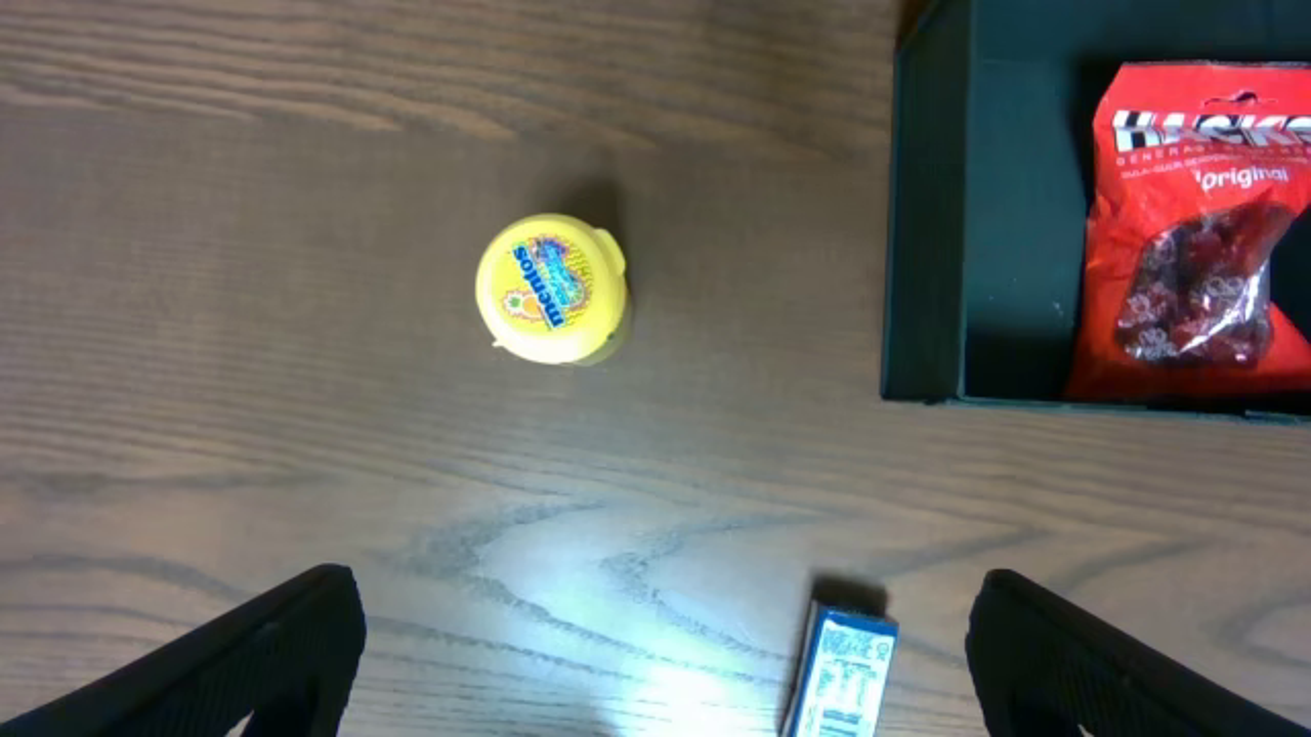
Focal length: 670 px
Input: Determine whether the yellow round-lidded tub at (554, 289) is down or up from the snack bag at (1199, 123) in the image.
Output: down
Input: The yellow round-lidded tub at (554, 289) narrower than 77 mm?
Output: yes
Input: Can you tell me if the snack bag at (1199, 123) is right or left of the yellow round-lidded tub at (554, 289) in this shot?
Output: right
